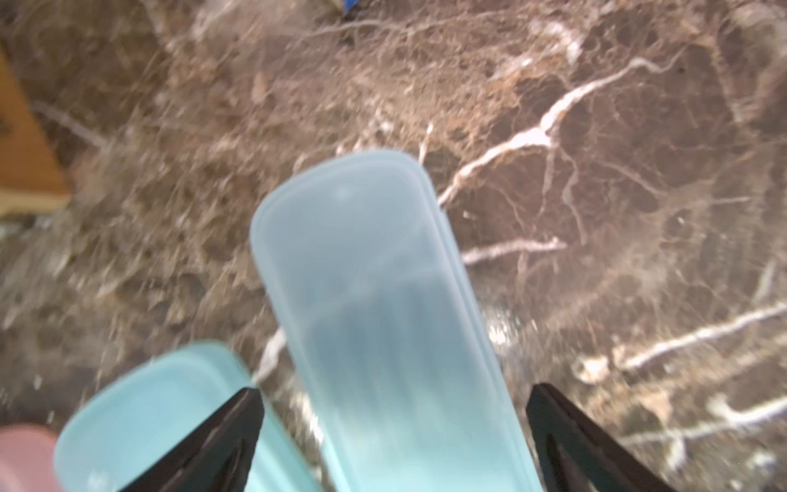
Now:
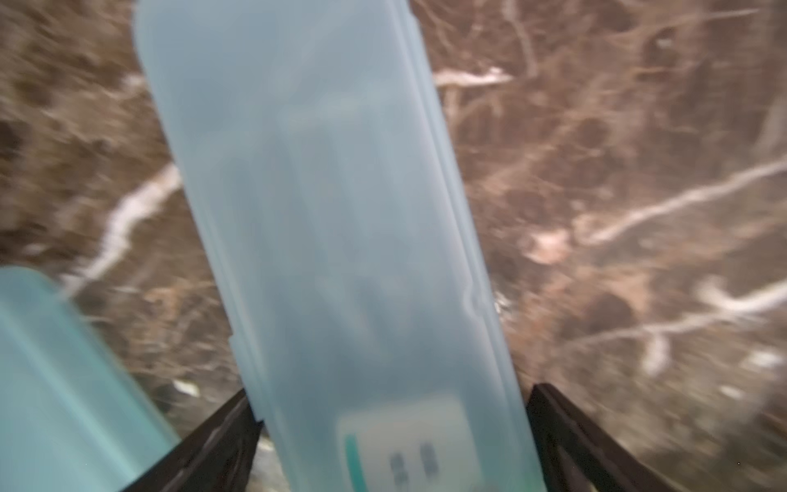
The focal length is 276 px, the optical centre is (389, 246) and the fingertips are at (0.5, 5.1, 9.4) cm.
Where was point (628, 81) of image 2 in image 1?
[654, 248]
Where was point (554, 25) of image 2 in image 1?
[600, 207]
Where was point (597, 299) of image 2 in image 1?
[630, 410]
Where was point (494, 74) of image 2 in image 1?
[554, 243]
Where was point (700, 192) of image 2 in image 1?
[710, 330]
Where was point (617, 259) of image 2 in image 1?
[646, 380]
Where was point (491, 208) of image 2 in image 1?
[550, 341]
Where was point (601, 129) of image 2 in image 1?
[634, 283]
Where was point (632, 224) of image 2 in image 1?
[658, 353]
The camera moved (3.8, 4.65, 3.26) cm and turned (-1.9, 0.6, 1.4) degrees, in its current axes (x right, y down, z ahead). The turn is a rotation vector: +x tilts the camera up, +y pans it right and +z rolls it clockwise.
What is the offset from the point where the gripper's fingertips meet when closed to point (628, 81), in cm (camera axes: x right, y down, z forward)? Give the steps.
Same point in image 1: (654, 248)
Lens distortion: small
With the camera's turn undone = (654, 248) rotated by (1.9, -0.6, -1.4) degrees = (649, 232)
Parallax in y = 232 − 81 = 151 px
Pixels from centre = 232 − 246 = -14 px
Depth = (focal length × move down − pixels from centre × move ahead) ÷ parallax = (276 × 4.65 − (-14) × 3.26) ÷ 151 = (1283.4 − (-45.64)) ÷ 151 = 1329.04 ÷ 151 = 8.8 cm
Right of the camera ≈ 7.6 cm
Down from the camera ≈ -4.9 cm
Offset = (right, down, depth) − fingertips = (7.6, -4.9, 8.8) − (0.5, 5.1, 9.4) = (7.1, -10.0, -0.6) cm
Between the fingers? no
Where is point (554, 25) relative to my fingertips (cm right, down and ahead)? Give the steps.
Same point in image 1: (600, 207)
Lens distortion: small
With the camera's turn undone = (600, 207) rotated by (1.9, -0.6, -1.4) degrees = (595, 193)
Parallax in y = 193 − 25 = 168 px
Pixels from centre = 193 − 246 = -53 px
Depth = (focal length × move down − pixels from centre × move ahead) ÷ parallax = (276 × 4.65 − (-53) × 3.26) ÷ 168 = (1283.4 − (-172.78)) ÷ 168 = 1456.18 ÷ 168 = 8.7 cm
Right of the camera ≈ 5.2 cm
Down from the camera ≈ -6.6 cm
Offset = (right, down, depth) − fingertips = (5.2, -6.6, 8.7) − (0.5, 5.1, 9.4) = (4.7, -11.7, -0.7) cm
Between the fingers? no
